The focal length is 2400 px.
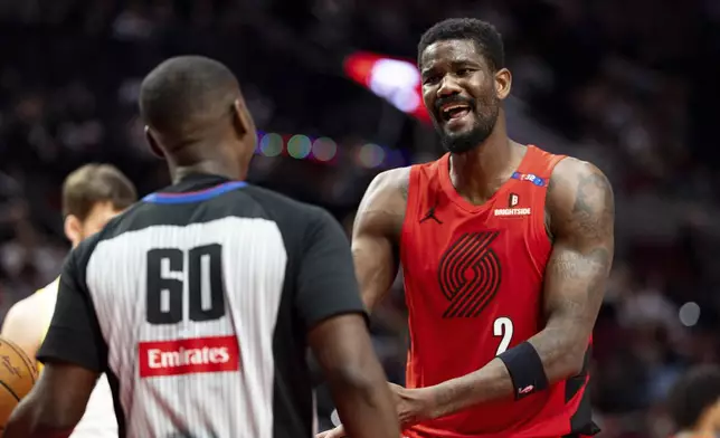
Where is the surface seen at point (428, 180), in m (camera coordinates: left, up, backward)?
(-0.28, 0.15, -9.60)

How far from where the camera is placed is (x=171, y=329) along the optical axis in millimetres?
6285

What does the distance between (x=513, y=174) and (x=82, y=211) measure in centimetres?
346

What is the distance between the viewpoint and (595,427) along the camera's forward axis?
30.1ft

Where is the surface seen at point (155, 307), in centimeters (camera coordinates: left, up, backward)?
(54, -23, -632)

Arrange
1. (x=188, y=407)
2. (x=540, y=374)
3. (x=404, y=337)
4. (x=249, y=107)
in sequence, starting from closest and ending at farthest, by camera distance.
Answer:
(x=188, y=407), (x=540, y=374), (x=404, y=337), (x=249, y=107)

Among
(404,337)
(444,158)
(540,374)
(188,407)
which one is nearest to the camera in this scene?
(188,407)

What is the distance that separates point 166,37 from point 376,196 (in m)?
16.3

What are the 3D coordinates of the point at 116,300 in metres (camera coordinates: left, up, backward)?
(0.65, -0.22, -6.39)

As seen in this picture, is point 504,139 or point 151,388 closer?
point 151,388

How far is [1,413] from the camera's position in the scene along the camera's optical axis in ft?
27.5

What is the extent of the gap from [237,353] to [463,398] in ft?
6.87

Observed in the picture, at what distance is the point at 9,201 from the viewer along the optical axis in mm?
23906

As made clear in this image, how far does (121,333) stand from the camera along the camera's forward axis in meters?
6.42

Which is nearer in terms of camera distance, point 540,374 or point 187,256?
point 187,256

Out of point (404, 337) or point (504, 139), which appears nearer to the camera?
point (504, 139)

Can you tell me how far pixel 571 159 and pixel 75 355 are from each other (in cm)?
335

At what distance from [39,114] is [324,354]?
18609 millimetres

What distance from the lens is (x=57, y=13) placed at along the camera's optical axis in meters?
26.2

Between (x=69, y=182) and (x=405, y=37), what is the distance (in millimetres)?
16952

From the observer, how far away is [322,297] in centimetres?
619

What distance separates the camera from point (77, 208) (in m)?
12.1

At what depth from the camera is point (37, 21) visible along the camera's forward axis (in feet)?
85.4
